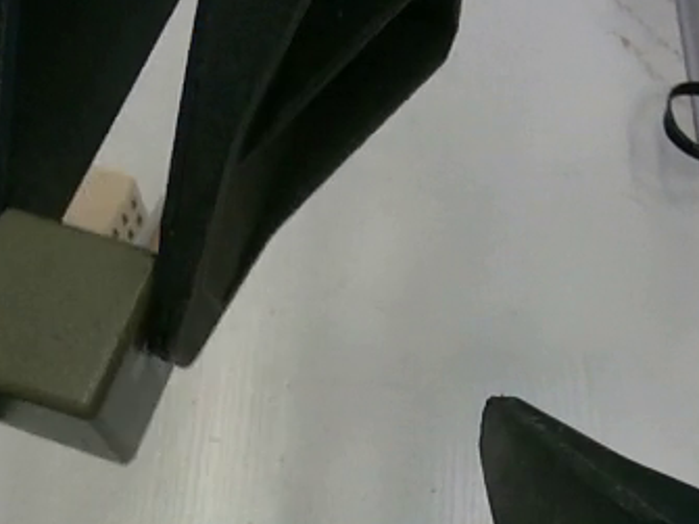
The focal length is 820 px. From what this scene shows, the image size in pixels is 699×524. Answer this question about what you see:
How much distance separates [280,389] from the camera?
14.77 inches

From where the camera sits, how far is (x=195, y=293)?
0.423 ft

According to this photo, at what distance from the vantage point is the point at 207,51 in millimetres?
116

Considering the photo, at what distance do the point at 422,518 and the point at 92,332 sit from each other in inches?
10.12

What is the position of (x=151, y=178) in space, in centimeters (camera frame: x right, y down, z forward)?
(-10.7, -4.5, 43.3)

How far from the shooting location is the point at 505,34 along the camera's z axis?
495mm

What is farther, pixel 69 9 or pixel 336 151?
pixel 336 151

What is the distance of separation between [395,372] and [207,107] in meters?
0.278

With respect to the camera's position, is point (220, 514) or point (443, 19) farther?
point (220, 514)

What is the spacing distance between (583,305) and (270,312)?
15.2cm

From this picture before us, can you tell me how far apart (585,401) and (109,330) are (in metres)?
0.300

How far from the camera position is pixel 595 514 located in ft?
0.335

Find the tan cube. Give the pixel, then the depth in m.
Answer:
[113, 207], 0.352 m

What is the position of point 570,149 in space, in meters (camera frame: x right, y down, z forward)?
(0.117, -0.060, 0.455)

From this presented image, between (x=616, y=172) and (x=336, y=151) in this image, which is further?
(x=616, y=172)

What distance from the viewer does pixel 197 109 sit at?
0.119 metres

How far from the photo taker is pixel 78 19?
0.134 m

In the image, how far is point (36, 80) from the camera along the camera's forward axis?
130 mm

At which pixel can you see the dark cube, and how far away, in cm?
[40,328], 12.1 cm
